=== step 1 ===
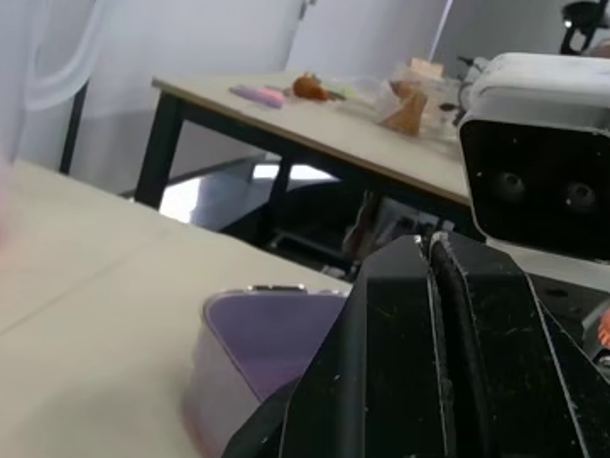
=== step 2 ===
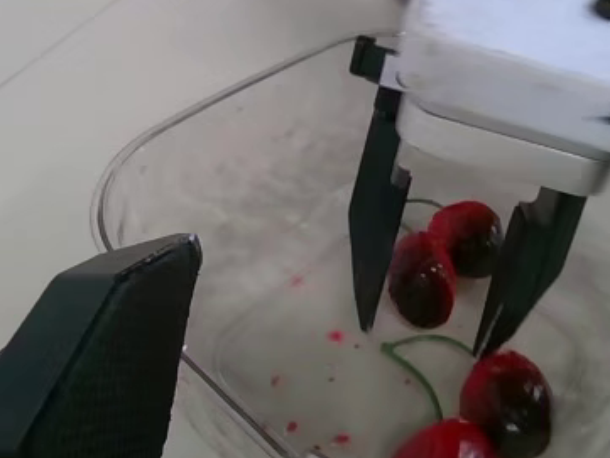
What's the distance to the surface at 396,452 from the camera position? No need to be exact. I'd say 0.21 meters.
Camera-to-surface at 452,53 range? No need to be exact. About 0.11 meters.
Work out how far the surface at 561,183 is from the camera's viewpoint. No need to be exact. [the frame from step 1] 0.15 meters or so.
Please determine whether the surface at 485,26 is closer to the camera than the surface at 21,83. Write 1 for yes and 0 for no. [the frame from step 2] 1
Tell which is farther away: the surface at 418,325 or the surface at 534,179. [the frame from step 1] I'd go with the surface at 534,179.
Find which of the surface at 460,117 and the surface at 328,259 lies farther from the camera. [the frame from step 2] The surface at 328,259 is deeper.
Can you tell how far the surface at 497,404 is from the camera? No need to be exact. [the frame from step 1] About 0.06 meters from the camera.
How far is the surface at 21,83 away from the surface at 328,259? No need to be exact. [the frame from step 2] It's about 0.19 meters.
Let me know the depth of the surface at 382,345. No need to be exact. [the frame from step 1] I'd say 0.07 meters.
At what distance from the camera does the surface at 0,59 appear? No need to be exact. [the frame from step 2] It's 0.36 meters away.
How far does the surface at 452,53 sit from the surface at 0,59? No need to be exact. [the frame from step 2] About 0.32 meters apart.
